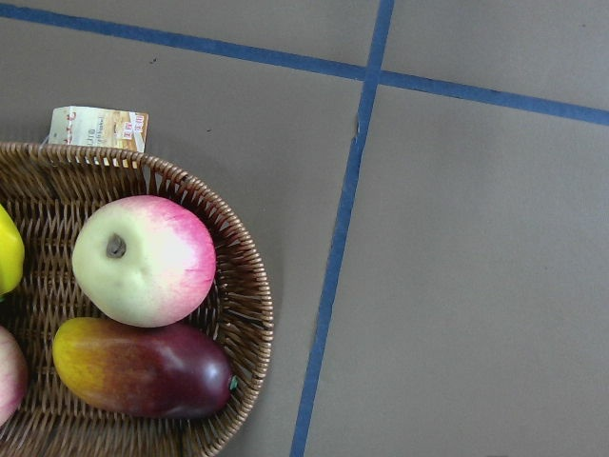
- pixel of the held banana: Not in this picture.
- can see the dark brown woven wicker basket: Yes.
